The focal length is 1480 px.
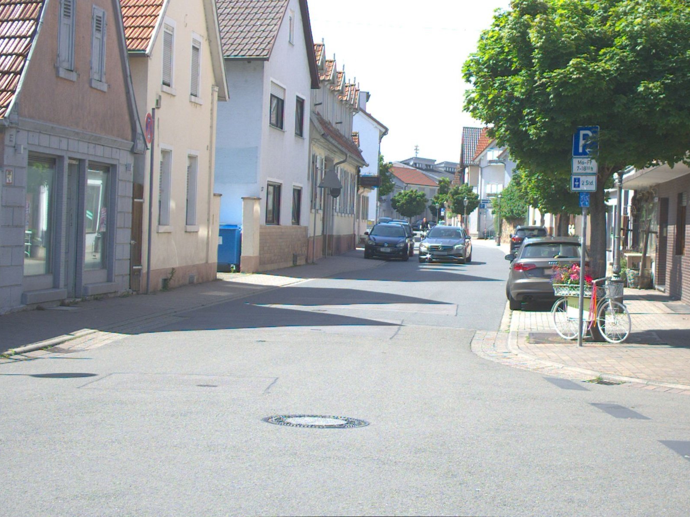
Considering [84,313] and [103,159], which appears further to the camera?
[103,159]

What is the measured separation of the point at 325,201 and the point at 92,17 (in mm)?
27846

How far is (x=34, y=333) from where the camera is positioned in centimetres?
1910

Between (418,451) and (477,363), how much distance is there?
8255 mm

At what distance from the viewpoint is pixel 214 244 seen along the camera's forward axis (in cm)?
3346

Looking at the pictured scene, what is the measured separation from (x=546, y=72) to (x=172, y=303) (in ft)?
28.1

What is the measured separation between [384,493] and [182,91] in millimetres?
22627

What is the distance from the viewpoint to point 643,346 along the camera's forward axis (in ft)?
67.0

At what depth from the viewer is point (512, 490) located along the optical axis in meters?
8.31

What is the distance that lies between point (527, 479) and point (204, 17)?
2419 centimetres

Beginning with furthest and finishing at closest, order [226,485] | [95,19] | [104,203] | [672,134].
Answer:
1. [104,203]
2. [95,19]
3. [672,134]
4. [226,485]

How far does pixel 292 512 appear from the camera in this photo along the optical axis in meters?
7.51

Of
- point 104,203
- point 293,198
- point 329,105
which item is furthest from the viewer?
point 329,105

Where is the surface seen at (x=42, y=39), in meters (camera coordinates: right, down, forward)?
(-4.43, -3.18, 21.65)

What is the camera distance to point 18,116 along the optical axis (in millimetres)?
20662

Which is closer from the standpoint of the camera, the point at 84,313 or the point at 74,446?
the point at 74,446

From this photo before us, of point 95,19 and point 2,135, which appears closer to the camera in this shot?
point 2,135

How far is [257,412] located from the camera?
1136cm

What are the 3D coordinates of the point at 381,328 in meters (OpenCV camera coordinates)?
(0.55, 1.07, 22.56)

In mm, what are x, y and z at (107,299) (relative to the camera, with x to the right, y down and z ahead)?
(-4059, 690, 25320)

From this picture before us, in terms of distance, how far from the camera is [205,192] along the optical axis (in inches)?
1293

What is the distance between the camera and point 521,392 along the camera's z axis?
47.3 feet

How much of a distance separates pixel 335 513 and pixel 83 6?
17.1 meters
